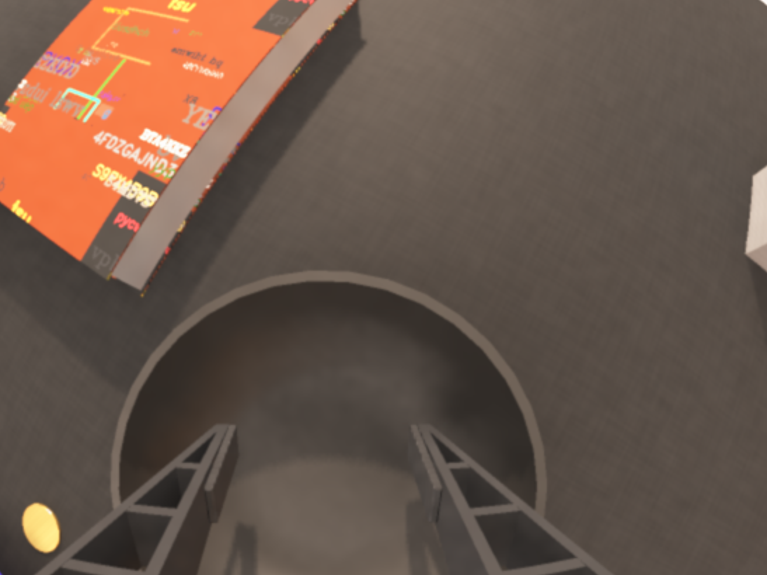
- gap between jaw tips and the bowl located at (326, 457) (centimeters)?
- 2.0 cm
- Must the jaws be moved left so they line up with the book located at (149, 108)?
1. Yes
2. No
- 1.
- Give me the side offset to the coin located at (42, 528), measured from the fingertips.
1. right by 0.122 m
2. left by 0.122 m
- 2.
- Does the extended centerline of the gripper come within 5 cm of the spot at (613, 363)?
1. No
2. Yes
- 1.
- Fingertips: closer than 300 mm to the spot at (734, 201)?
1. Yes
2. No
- 1.
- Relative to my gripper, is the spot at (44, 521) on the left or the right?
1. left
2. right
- 1.
